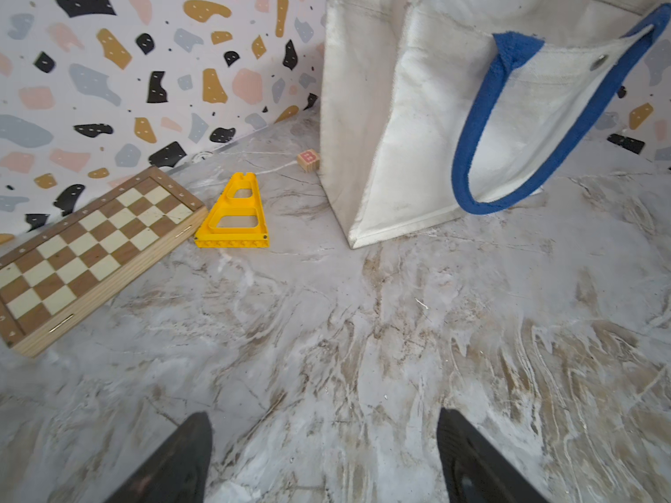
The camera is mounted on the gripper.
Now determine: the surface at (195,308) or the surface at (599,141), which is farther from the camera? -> surface at (599,141)
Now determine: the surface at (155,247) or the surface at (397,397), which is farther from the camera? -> surface at (155,247)
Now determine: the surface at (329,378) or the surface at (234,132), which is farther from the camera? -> surface at (234,132)
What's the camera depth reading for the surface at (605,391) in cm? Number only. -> 30.6
